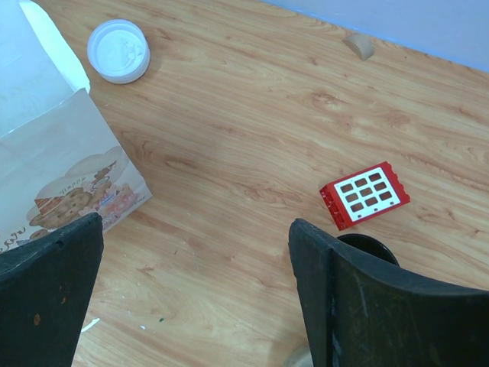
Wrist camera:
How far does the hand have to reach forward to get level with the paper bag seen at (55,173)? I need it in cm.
9.4 cm ahead.

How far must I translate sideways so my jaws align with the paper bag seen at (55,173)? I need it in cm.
It comes to 11.9 cm left.

